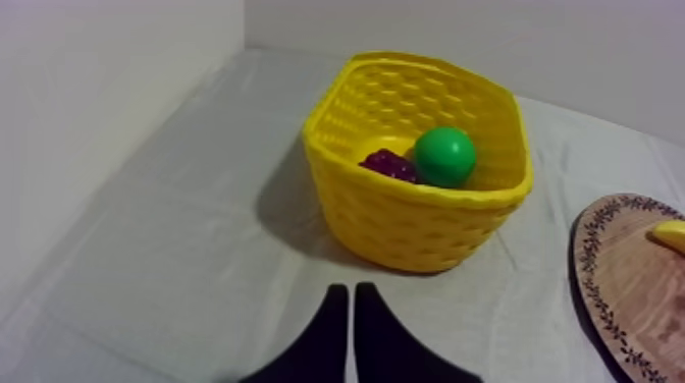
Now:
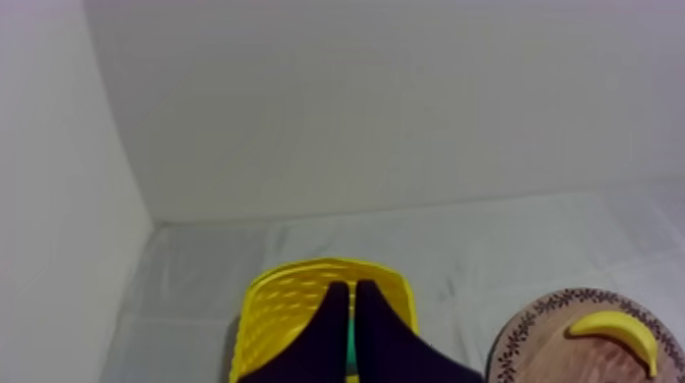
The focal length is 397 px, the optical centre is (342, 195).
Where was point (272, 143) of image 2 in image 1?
out of view
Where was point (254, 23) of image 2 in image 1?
out of view
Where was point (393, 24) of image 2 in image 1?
out of view
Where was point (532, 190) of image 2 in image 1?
[625, 123]
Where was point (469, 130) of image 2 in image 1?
[582, 34]
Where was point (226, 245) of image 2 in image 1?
[318, 71]
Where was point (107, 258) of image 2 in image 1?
[197, 35]
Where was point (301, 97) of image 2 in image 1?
out of view
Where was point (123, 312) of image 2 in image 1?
[190, 96]
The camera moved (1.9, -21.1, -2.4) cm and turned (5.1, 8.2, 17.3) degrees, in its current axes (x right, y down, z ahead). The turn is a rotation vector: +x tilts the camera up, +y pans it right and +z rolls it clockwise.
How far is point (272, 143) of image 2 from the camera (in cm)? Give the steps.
Same point in image 1: out of view, so can't triangulate
Depth ≈ 64.6 cm
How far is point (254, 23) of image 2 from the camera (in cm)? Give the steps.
Same point in image 1: out of view, so can't triangulate
Depth ≈ 53.0 cm
